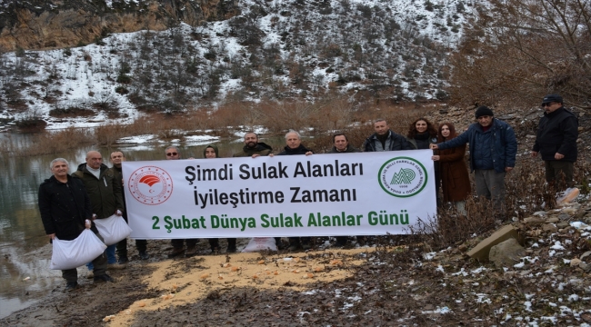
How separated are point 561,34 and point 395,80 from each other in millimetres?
54947

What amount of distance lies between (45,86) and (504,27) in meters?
57.2

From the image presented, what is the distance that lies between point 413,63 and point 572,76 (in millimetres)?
63614

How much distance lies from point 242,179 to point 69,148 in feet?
97.5

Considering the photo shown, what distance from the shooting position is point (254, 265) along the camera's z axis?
610 centimetres

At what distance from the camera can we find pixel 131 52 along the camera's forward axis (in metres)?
69.4

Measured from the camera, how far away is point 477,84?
1373 cm

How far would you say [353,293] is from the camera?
4.68 meters

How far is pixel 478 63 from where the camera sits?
45.0 feet

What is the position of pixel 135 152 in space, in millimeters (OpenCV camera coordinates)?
(-10026, -714, 29391)

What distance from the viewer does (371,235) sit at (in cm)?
662

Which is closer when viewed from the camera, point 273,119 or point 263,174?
point 263,174

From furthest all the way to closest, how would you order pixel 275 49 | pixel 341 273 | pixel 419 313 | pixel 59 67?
pixel 275 49
pixel 59 67
pixel 341 273
pixel 419 313

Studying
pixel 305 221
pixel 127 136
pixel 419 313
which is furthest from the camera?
pixel 127 136

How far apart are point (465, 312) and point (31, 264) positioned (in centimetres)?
752

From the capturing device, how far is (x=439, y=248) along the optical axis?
216 inches

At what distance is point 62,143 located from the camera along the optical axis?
32312 mm

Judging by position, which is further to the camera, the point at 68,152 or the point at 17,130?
the point at 17,130

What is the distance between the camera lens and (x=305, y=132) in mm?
30984

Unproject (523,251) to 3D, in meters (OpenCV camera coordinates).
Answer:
(2.23, 0.86, 4.59)

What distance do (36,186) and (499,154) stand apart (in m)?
17.1

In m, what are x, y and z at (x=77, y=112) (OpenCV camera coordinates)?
(-24.44, -5.77, 52.50)

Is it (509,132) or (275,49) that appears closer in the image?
(509,132)
